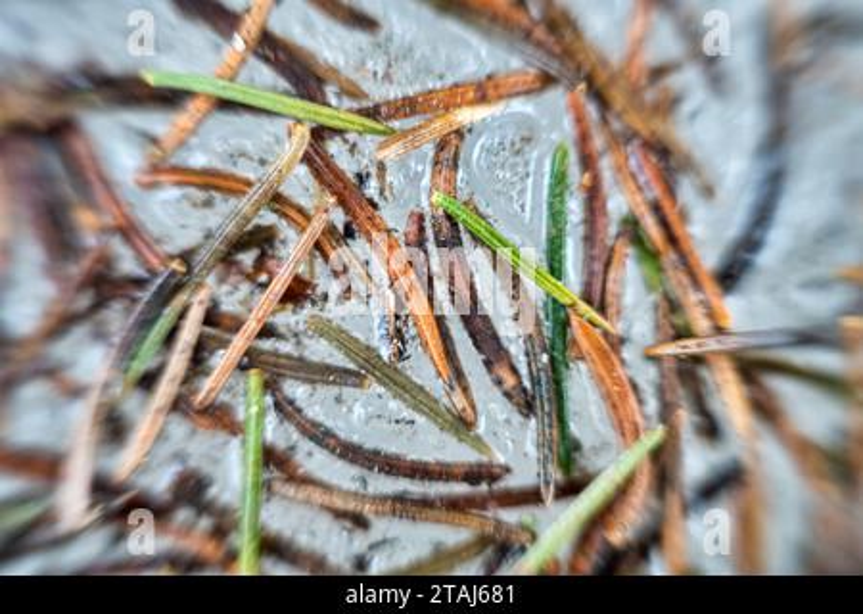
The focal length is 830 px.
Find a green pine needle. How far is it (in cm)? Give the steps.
Location: (553, 306)
Edges: (557, 148), (564, 474)
Apparent size = sqrt((564 - 557)^2 + (474 - 148)^2) = 326 px
Real size ≈ 1.5 cm
Depth = focal length * real size / apparent size = 830 * 1.5 / 326 = 3.8 cm
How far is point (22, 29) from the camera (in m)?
0.037
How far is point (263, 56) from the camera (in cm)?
3.8
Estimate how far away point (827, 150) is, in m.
0.038
